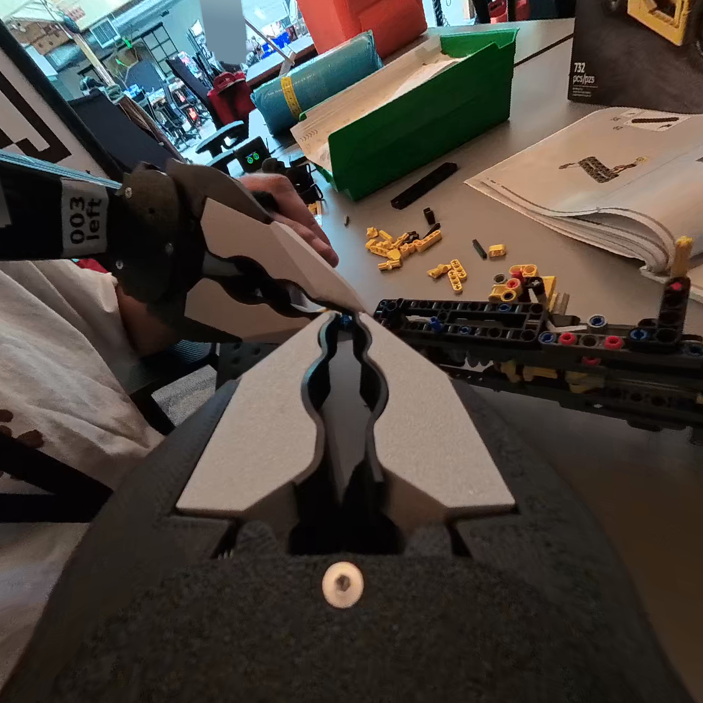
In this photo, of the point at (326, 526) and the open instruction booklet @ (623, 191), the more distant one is the open instruction booklet @ (623, 191).
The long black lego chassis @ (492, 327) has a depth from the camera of 7 inches.
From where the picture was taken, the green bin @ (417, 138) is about 19 inches away.
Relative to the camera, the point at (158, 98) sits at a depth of 195 inches.
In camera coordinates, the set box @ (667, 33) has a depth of 13 inches.
